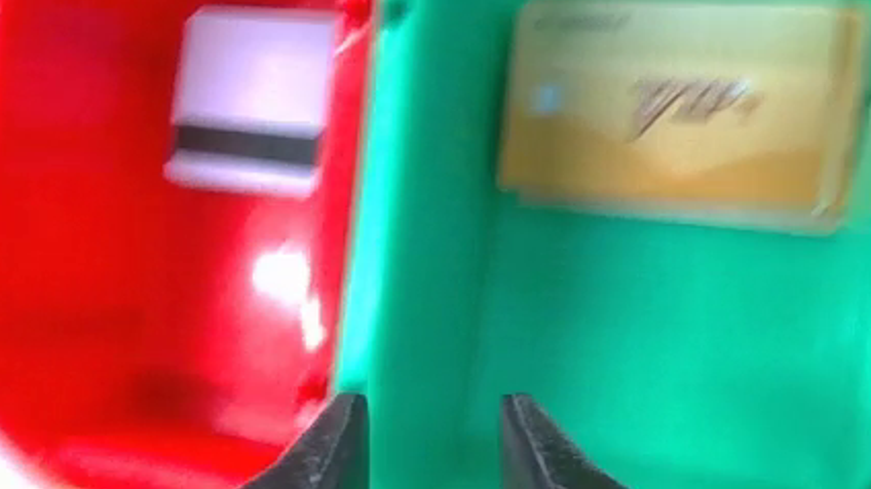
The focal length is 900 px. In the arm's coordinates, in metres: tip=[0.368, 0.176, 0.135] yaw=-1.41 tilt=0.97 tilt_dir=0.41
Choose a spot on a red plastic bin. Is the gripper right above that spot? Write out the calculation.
Red plastic bin: at (138, 364)
Where the gripper would land: (574, 383)
Gap right in the image: about -0.149 m
Gap up in the image: about 0.005 m
Image right, in the arm's axes = (cos(yaw), sin(yaw)) = (cos(-1.41), sin(-1.41)) = (0.160, -0.987)
Image up, in the arm's axes = (-sin(yaw), cos(yaw)) = (0.987, 0.160)
Move = gap right * image right + gap up * image up = -0.149 * (0.160, -0.987) + 0.005 * (0.987, 0.160) = (-0.019, 0.148) m
Target = tip + move = (0.368, 0.176) + (-0.019, 0.148) = (0.349, 0.324) m
Length of the move = sqrt((-0.019)^2 + 0.148^2) = 0.149 m
Lined up (within 0.02 m)? 0.149 >= 0.02, so no
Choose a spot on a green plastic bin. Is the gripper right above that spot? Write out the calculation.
Green plastic bin: at (711, 346)
Where the gripper would land: (574, 383)
Gap right in the image: about 0.039 m
Gap up in the image: about 0.011 m
Image right, in the arm's axes = (cos(yaw), sin(yaw)) = (cos(-1.41), sin(-1.41)) = (0.160, -0.987)
Image up, in the arm's axes = (-sin(yaw), cos(yaw)) = (0.987, 0.160)
Move = gap right * image right + gap up * image up = 0.039 * (0.160, -0.987) + 0.011 * (0.987, 0.160) = (0.017, -0.037) m
Target = tip + move = (0.368, 0.176) + (0.017, -0.037) = (0.385, 0.139) m
Length of the move = sqrt(0.017^2 + (-0.037)^2) = 0.041 m
Lined up (within 0.02 m)? 0.041 >= 0.02, so no
